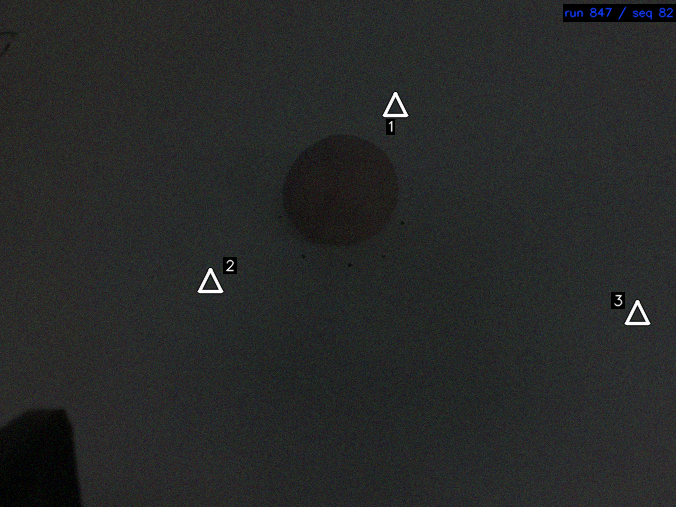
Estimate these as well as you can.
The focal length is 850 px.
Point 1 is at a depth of 23.4 inches.
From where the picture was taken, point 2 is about 19.3 inches away.
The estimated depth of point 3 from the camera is 18.3 inches.
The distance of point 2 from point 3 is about 9.4 inches.
